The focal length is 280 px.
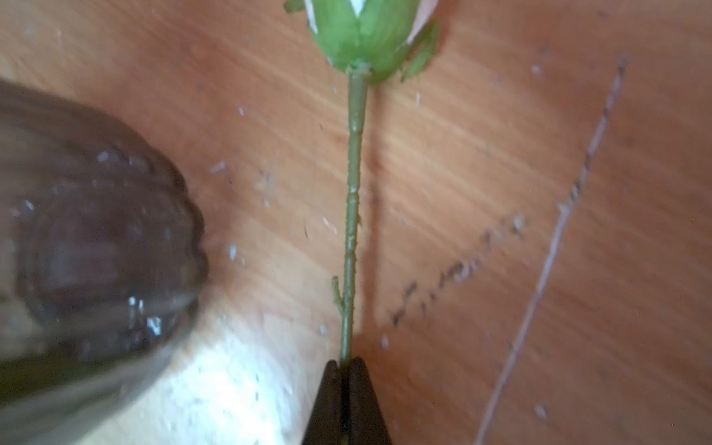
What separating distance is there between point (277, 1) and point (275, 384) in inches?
5.56

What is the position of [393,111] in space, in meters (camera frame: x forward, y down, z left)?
(0.104, -0.039, -0.014)

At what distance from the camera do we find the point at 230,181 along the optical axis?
0.108 meters

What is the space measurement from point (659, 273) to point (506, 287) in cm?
4.8

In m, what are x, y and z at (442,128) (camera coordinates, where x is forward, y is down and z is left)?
(0.102, -0.033, -0.032)

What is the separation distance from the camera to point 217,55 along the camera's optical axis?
112 millimetres

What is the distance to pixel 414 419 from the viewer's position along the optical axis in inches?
3.85

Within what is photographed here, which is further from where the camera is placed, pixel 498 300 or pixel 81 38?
pixel 81 38

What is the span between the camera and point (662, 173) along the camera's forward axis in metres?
0.096

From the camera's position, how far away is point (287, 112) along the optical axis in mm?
107

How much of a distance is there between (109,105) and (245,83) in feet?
0.204

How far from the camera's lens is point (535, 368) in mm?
96

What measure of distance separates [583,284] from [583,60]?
0.073 m

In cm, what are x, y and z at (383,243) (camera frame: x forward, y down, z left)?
(10.2, 0.7, -1.0)

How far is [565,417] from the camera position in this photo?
9.4 centimetres

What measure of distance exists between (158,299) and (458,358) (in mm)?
96

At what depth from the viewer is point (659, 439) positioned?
0.302ft

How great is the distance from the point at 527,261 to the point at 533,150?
0.120ft

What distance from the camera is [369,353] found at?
10.0 cm
